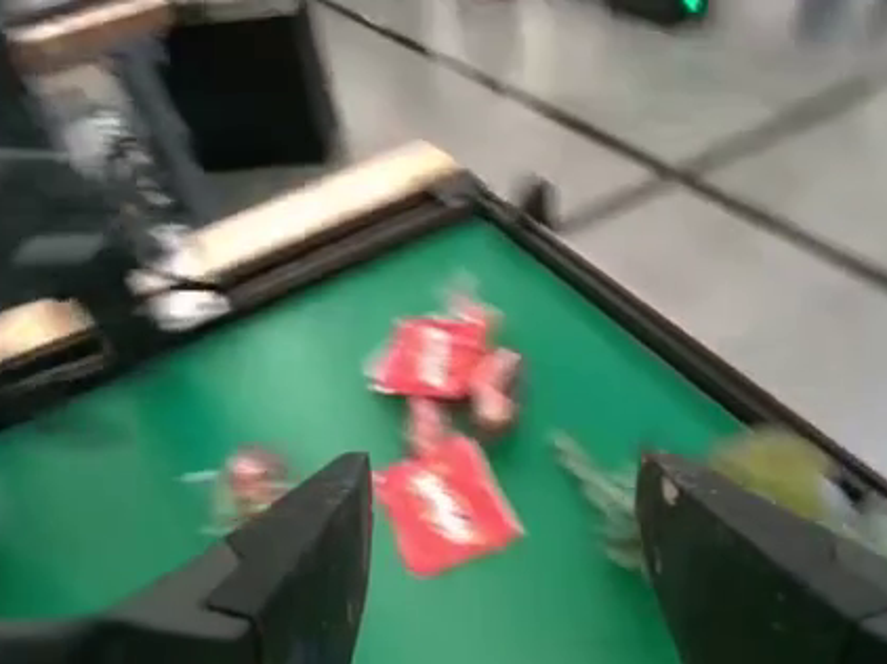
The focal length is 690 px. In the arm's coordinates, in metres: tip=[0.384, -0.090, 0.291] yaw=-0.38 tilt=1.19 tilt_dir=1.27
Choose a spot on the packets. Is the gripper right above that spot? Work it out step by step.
Packets: at (440, 360)
Going straight down, the gripper lands: below the picture
Error right in the picture ≈ -0.052 m
Error up in the picture ≈ 0.319 m
Picture right, in the arm's axes = (cos(yaw), sin(yaw)) = (cos(-0.38), sin(-0.38)) = (0.929, -0.371)
Picture up, in the arm's axes = (-sin(yaw), cos(yaw)) = (0.371, 0.929)
Move = error right · picture right + error up · picture up = -0.052 · (0.929, -0.371) + 0.319 · (0.371, 0.929) = (0.070, 0.316) m
New position = tip + move = (0.384, -0.090) + (0.070, 0.316) = (0.454, 0.226) m
Distance to move = √(0.070² + 0.316²) = 0.324 m
Lined up (within 0.02 m)? 0.324 ≥ 0.02, so no
